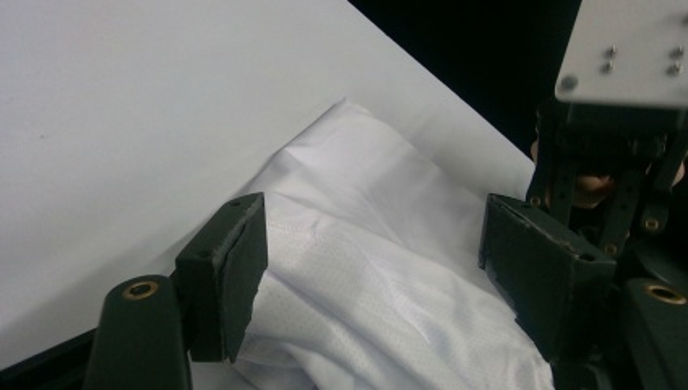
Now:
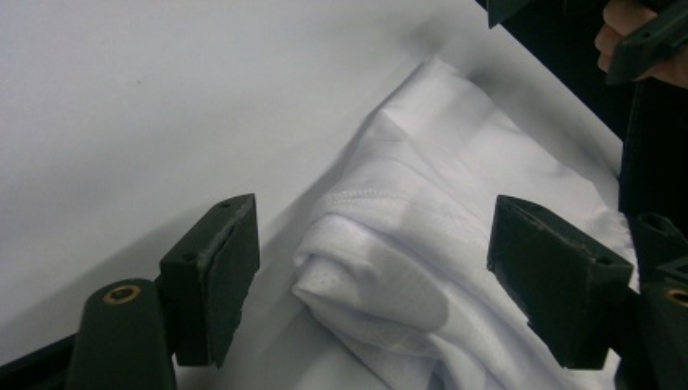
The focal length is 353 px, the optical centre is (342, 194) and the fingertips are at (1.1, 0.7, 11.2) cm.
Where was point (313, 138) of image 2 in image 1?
[214, 179]
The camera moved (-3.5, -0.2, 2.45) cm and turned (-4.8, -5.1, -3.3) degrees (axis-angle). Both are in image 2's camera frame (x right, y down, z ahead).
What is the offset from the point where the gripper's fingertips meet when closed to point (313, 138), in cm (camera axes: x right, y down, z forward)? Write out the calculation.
Same point in image 1: (214, 179)
Lens distortion: small
With the camera's turn undone = (214, 179) rotated by (4.8, 5.1, 3.3) degrees = (250, 144)
Disparity in x = 250 - 313 = -63 px
Pixels from centre = 250 - 342 = -92 px
Depth = (focal length × move right - pixels from centre × move ahead) / disparity = (353 × (-3.5) - (-92) × 2.45) / (-63) = (-1235.5 - (-225.4)) / (-63) = -1010.1 / (-63) = 16.0 cm
Right of the camera = (x - centre x) × depth / focal length = (313 - 342) × 16.0 / 353 = -1.3 cm
Down from the camera = (y - centre y) × depth / focal length = (138 - 194) × 16.0 / 353 = -2.5 cm
Offset = (right, down, depth) - fingertips = (-1.3, -2.5, 16.0) - (1.1, 0.7, 11.2) = (-2.4, -3.2, 4.8) cm
Is that point where the fingertips would close? no
